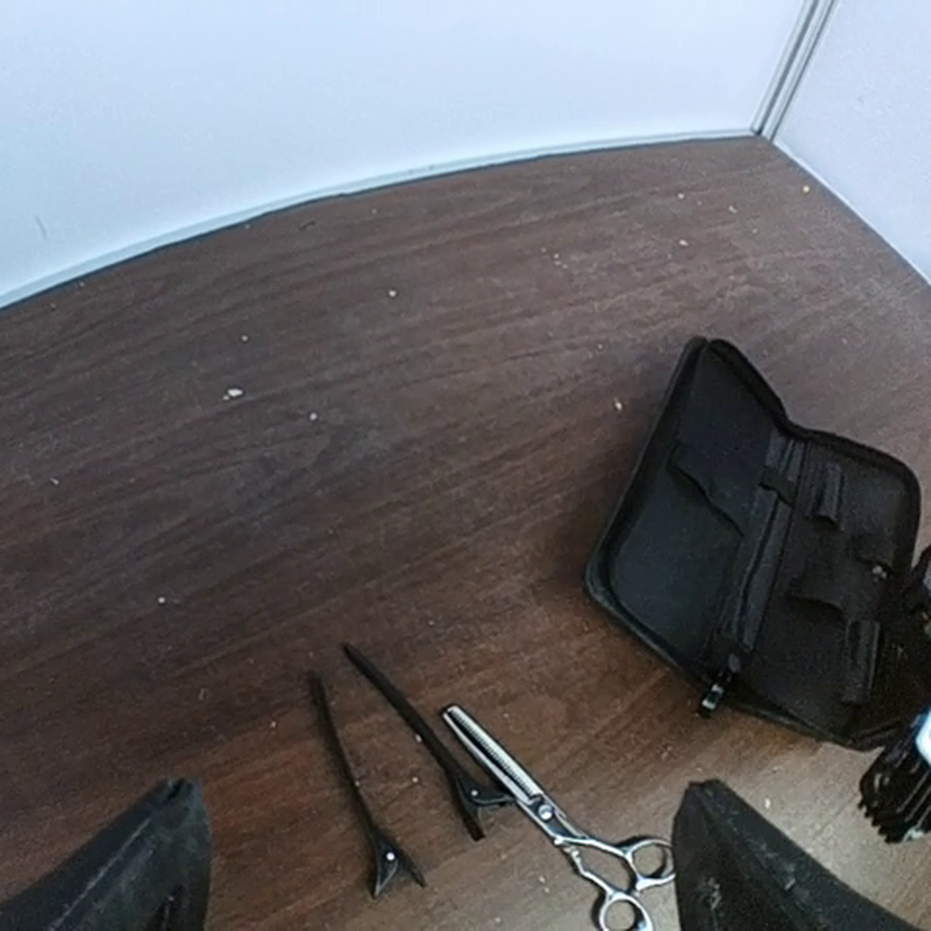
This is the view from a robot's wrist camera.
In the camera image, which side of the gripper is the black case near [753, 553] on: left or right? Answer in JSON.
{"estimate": "right"}

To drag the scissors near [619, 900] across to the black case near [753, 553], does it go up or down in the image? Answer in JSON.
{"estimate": "up"}

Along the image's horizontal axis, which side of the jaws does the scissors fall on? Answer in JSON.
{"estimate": "right"}

